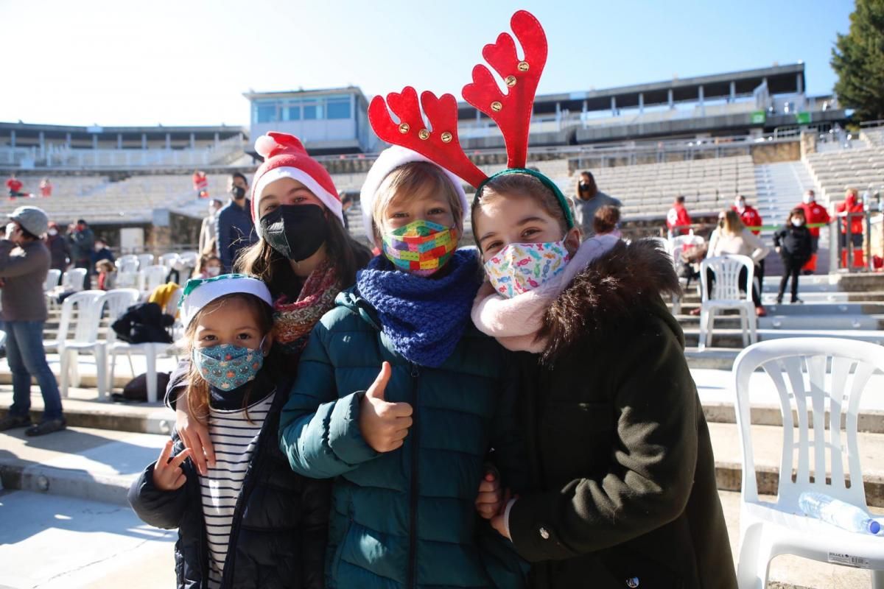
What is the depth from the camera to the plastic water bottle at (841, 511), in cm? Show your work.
Edges: (798, 499), (883, 530)
True size across the line of sight ≈ 30.4 cm
Apparent size = √((883 - 798)² + (530 - 499)²) = 90 px
Focal length ≈ 550 px
Depth = focal length · true size / apparent size = 550 · 30.4 / 90 = 185.8 cm
